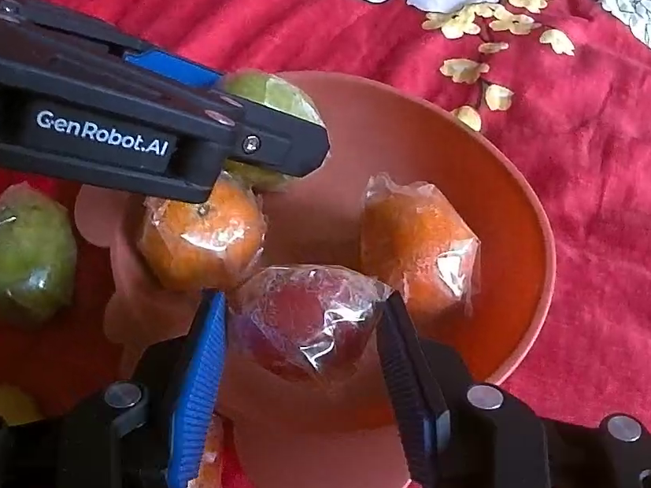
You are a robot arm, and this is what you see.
If this photo were placed immediately to the left of another photo, would the orange-pink bowl at pixel (464, 147) be closer to the join than to this photo's outer edge?
a) yes
b) no
a) yes
Pushing the red wrapped fruit at pixel (307, 328) over toward the yellow fruit at pixel (8, 407): left or right, camera view?
a) right
b) left
b) left
Tapping the red wrapped fruit at pixel (307, 328) on its left side as the camera sees it: will that move the red wrapped fruit at pixel (307, 328) away from the yellow fruit at pixel (8, 407)?
a) no
b) yes
b) yes
After mirroring the image left-to-right, which would appear higher, the green fruit at pixel (275, 92) or the red wrapped fruit at pixel (307, 328)?
a) the green fruit
b) the red wrapped fruit
a) the green fruit
A scanner reads this picture one horizontal line at a time, beginning with the top line. Which of the green fruit at pixel (275, 92) or the red wrapped fruit at pixel (307, 328) does it reach first?
a) the red wrapped fruit
b) the green fruit
b) the green fruit
